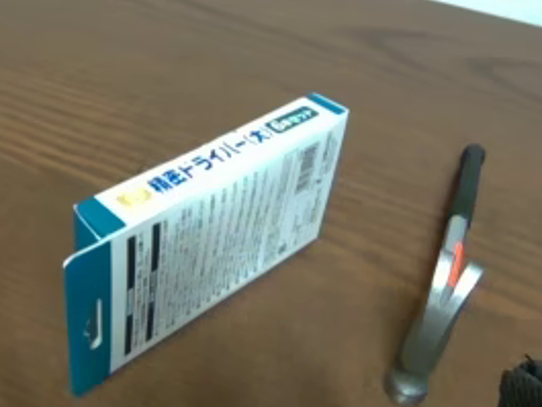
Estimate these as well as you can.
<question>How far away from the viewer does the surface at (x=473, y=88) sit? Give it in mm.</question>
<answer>495mm.</answer>
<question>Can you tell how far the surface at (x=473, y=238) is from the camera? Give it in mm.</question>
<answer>376mm.</answer>
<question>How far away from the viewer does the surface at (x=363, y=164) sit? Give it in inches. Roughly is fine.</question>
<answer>16in.</answer>
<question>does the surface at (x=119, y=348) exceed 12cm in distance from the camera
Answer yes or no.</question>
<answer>Yes.</answer>
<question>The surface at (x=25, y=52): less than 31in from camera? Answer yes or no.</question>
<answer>Yes.</answer>
